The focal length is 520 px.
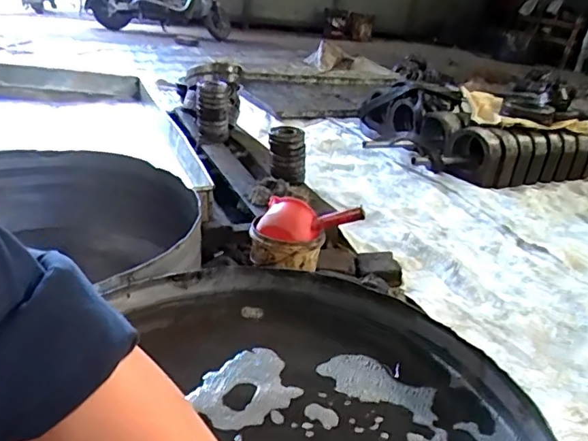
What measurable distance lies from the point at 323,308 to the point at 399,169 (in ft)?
5.121

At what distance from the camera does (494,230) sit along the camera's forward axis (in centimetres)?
180.7

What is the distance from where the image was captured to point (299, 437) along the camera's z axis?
561 mm

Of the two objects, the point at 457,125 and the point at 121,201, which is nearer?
the point at 121,201

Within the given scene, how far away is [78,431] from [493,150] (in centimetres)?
211.3

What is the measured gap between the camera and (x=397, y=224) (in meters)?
1.764

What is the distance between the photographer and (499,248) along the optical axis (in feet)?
5.576

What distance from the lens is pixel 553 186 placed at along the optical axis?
2.173 m

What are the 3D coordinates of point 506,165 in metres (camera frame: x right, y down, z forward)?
(0.895, -0.233, 2.182)

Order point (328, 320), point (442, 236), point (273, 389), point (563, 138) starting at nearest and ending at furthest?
point (273, 389) → point (328, 320) → point (442, 236) → point (563, 138)

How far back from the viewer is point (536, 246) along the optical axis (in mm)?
1700

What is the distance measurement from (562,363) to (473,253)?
518 mm

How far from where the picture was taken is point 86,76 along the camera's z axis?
8.394 ft

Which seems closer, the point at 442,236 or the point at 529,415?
the point at 529,415

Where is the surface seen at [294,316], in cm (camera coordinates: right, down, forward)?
(0.1, 14.1, 76.5)

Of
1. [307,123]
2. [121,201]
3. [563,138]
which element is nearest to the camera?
[121,201]

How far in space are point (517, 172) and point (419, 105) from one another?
524 mm

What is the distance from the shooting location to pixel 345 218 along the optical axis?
1.236m

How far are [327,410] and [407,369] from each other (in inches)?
6.81

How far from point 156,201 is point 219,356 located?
0.465m

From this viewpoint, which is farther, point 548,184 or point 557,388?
point 548,184

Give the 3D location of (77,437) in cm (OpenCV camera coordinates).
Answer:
(-10.6, 10.7, 26.0)

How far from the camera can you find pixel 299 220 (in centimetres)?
123.0
